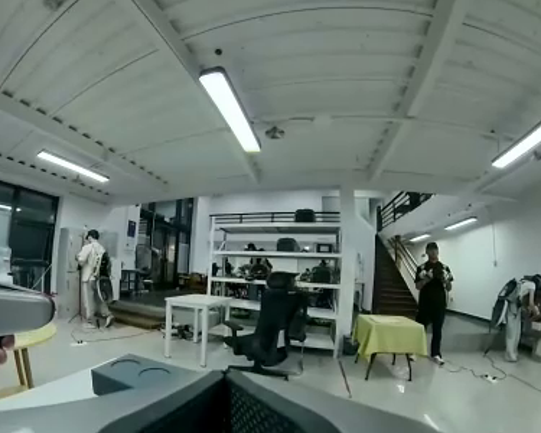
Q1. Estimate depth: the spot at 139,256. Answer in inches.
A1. approx. 189.4 inches

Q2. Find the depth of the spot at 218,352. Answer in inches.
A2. approx. 98.2 inches

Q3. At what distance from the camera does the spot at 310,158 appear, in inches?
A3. approx. 140.1 inches

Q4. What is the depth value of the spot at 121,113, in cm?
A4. approx. 223.5 centimetres

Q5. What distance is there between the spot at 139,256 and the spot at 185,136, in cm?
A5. approx. 355.1 centimetres

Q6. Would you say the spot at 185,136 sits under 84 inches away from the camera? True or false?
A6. false

